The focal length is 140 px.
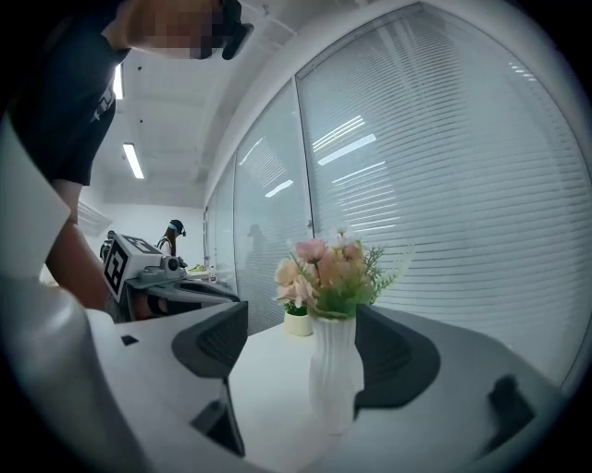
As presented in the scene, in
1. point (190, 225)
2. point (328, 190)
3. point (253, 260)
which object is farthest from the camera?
point (190, 225)

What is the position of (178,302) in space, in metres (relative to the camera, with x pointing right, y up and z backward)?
(-0.140, -0.079, -0.126)

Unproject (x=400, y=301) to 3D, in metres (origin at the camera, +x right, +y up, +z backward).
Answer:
(0.341, -0.217, -0.371)

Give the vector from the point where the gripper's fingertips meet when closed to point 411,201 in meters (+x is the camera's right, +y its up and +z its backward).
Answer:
(0.361, 0.158, -0.250)

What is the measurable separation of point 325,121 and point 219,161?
100.03 inches

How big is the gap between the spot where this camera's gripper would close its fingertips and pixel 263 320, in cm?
110.0

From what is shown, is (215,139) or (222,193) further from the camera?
(215,139)

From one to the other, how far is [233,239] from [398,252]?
1.473m

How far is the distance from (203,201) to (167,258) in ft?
13.961

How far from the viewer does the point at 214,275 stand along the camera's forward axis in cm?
182.1

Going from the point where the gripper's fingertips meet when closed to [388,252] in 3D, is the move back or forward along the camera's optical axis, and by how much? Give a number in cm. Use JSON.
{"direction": "forward", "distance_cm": 30.6}

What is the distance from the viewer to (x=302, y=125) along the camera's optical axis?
2.226 feet

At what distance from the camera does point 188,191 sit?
3.319 m

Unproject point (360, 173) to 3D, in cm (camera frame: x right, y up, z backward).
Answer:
(24.1, 23.8, -47.9)

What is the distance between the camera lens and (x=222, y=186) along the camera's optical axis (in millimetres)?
1972

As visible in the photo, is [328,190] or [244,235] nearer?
[328,190]

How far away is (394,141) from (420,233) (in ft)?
1.063

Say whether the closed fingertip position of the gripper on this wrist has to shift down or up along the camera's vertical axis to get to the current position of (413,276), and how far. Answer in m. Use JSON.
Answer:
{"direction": "down", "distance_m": 0.074}

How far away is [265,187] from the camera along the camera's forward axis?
3.144 ft

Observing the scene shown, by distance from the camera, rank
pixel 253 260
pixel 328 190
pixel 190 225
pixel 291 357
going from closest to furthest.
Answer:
pixel 291 357
pixel 328 190
pixel 253 260
pixel 190 225

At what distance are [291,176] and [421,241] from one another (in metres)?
0.660

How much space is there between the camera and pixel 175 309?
0.123 metres

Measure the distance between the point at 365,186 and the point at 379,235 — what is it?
18.5 cm

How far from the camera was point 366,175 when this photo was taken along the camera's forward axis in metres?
0.462

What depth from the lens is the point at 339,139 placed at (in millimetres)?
533

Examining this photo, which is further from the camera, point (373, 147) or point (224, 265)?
point (224, 265)

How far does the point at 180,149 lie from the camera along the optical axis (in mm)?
2331
